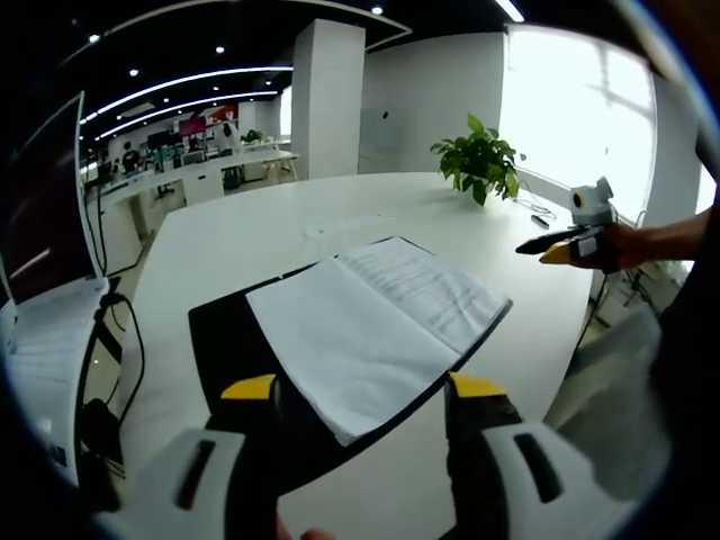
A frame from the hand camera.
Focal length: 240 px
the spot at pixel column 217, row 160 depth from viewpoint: 230.7 centimeters
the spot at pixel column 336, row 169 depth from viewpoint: 291.0 centimeters
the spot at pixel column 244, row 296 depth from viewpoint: 36.7 centimeters
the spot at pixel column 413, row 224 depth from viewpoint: 65.9 centimeters
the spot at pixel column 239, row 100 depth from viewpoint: 489.3 centimeters
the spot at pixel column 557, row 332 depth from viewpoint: 31.3 centimeters
